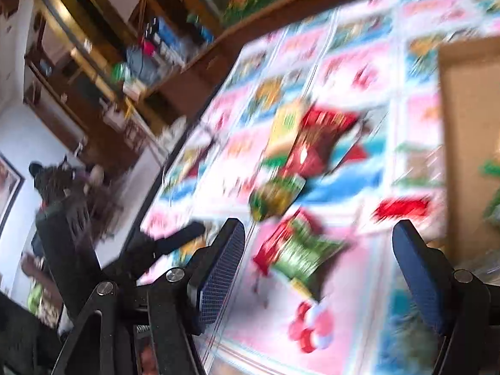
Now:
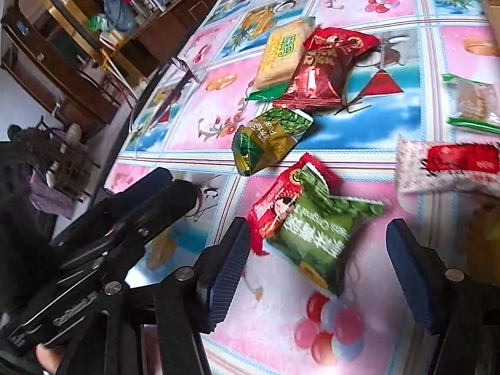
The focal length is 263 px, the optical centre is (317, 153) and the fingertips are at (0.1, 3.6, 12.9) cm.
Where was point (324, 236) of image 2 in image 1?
[304, 261]
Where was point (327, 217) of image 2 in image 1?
[307, 249]
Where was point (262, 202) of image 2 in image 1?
[269, 241]
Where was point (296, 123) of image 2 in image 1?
[293, 186]
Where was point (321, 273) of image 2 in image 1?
[305, 288]
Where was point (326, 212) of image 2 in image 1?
[307, 245]
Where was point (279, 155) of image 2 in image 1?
[282, 208]
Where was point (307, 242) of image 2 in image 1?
[293, 266]
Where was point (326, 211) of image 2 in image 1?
[307, 245]
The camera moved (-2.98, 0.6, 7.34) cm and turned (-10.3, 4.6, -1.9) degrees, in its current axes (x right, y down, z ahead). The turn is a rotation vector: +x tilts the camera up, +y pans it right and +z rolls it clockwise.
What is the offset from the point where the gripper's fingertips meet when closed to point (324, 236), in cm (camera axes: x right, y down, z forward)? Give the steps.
Match in image 1: (304, 261)
Lens distortion: small
Without the rotation = (304, 261) rotated by (10.3, -4.6, 1.9) degrees = (281, 209)
Disparity in x = 281 - 324 = -43 px
Pixels from centre = 281 - 317 = -36 px
Depth = (focal length * move right - pixels from centre * move ahead) / disparity = (263 * (-2.98) - (-36) * 7.34) / (-43) = (-783.74 - (-264.24)) / (-43) = -519.5 / (-43) = 12.1 cm
Right of the camera = (x - centre x) * depth / focal length = (324 - 317) * 12.1 / 263 = 0.3 cm
Down from the camera = (y - centre y) * depth / focal length = (236 - 153) * 12.1 / 263 = 3.8 cm
Offset = (right, down, depth) - fingertips = (0.3, 3.8, 12.1) - (0.1, 3.6, 12.9) = (0.2, 0.2, -0.8) cm
Between the fingers? yes
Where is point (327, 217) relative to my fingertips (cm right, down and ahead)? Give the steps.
Match in image 1: (307, 249)
Lens distortion: small
Without the rotation = (307, 249) rotated by (10.3, -4.6, 1.9) degrees = (284, 198)
Disparity in x = 284 - 327 = -43 px
Pixels from centre = 284 - 317 = -33 px
Depth = (focal length * move right - pixels from centre * move ahead) / disparity = (263 * (-2.98) - (-33) * 7.34) / (-43) = (-783.74 - (-242.22)) / (-43) = -541.52 / (-43) = 12.6 cm
Right of the camera = (x - centre x) * depth / focal length = (327 - 317) * 12.6 / 263 = 0.5 cm
Down from the camera = (y - centre y) * depth / focal length = (217 - 153) * 12.6 / 263 = 3.1 cm
Offset = (right, down, depth) - fingertips = (0.5, 3.1, 12.6) - (0.1, 3.6, 12.9) = (0.4, -0.5, -0.3) cm
Between the fingers? yes
